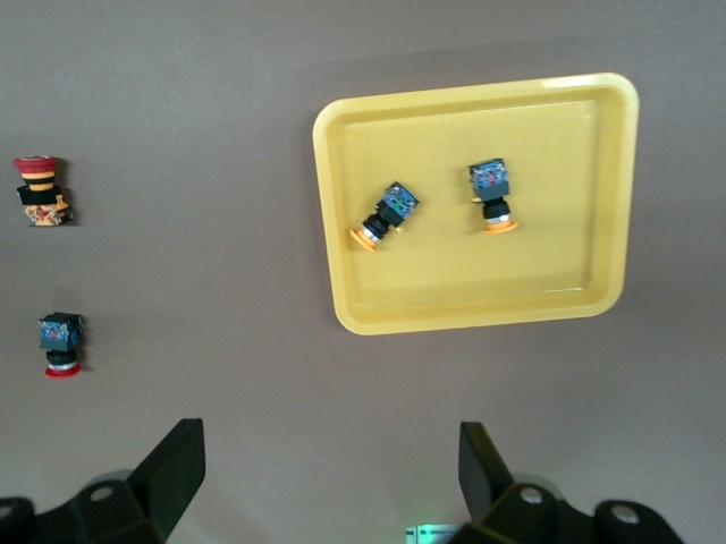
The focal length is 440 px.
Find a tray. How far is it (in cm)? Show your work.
Position in the image: (589, 136)
Edge pixels: (324, 222), (632, 191)
Span in pixels = sqrt((632 - 324)^2 + (222 - 191)^2) = 310 px
Physical span: about 33.1 cm
Distance = focal length * physical span / span in pixels = 440 * 33.1 / 310 = 47.0 cm
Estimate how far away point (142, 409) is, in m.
0.592
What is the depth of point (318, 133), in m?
0.450
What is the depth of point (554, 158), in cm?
48.1
